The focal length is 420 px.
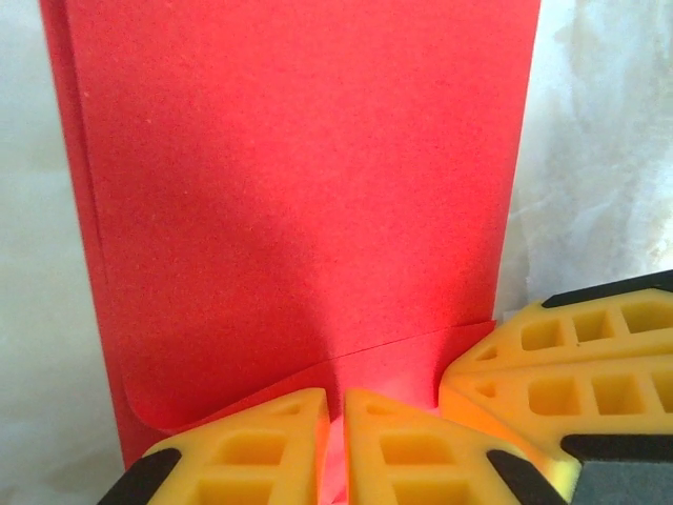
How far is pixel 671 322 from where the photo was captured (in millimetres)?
87

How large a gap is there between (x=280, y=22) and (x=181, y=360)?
59 millimetres

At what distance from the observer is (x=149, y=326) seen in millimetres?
68

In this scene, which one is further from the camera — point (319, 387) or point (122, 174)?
point (319, 387)

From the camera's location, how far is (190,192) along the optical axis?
0.215 ft

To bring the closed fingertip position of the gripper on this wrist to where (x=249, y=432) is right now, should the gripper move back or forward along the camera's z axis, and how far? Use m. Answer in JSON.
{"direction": "back", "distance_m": 0.023}

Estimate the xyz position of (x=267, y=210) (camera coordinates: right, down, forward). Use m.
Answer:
(-0.011, -0.008, 0.074)

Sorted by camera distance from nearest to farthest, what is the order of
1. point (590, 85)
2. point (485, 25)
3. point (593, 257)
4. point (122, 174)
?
1. point (122, 174)
2. point (485, 25)
3. point (590, 85)
4. point (593, 257)

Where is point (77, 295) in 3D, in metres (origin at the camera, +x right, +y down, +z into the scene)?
(-0.038, 0.006, 0.061)

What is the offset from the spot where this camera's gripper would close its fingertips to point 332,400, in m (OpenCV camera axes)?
(0.000, -0.001, 0.001)

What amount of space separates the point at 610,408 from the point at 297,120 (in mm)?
81

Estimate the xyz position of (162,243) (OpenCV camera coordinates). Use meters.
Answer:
(-0.027, -0.002, 0.065)

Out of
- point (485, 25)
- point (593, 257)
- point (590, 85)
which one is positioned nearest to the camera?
point (485, 25)

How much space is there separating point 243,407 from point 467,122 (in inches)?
3.09

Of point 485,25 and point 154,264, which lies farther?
point 485,25

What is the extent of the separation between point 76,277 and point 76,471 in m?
0.034

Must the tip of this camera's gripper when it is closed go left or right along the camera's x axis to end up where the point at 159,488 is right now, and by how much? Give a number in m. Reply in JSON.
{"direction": "left", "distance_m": 0.024}

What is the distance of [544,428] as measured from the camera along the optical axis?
0.075m

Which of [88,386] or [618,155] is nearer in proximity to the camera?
[88,386]

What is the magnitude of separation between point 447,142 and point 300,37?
4.1cm

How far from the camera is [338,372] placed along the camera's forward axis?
93mm

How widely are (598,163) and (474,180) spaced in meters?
0.058

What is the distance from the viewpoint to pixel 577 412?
0.076m

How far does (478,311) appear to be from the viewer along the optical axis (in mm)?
115

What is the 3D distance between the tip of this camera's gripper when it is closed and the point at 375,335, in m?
0.019

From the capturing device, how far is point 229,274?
7.3 centimetres

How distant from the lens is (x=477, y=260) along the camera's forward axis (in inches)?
4.28
